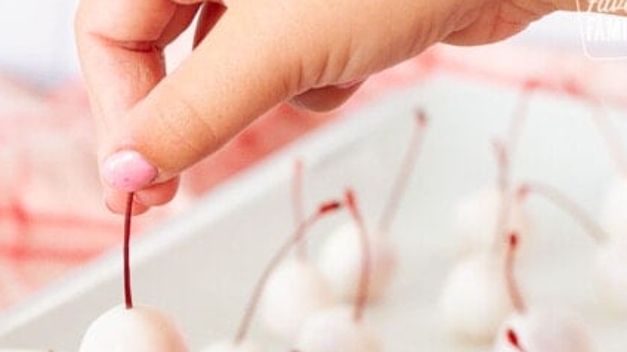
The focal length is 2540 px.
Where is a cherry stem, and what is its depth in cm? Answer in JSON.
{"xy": [274, 264], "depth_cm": 63.9}
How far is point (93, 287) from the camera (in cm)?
62.7
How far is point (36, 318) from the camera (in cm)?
60.5
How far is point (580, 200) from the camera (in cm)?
81.0
